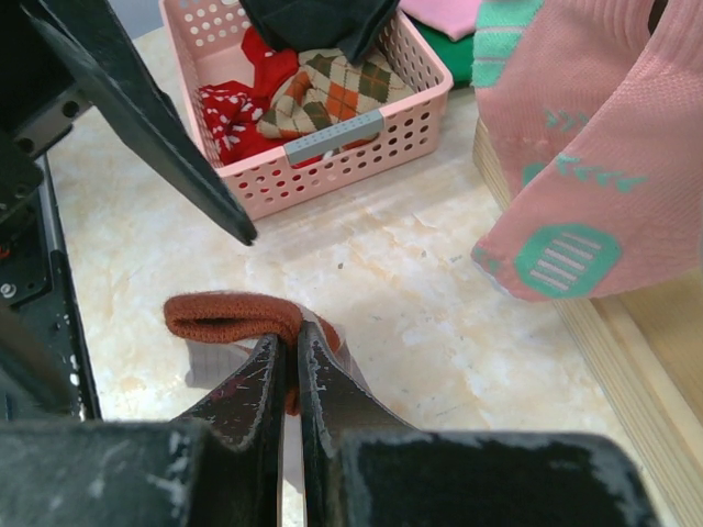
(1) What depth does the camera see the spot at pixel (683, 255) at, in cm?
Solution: 22.6
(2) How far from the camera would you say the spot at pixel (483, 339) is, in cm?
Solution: 36.0
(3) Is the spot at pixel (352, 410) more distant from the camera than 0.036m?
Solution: Yes
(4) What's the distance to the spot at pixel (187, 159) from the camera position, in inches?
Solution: 4.6
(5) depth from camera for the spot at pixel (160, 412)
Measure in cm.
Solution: 35.7
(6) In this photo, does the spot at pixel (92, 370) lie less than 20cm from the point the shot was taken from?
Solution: No
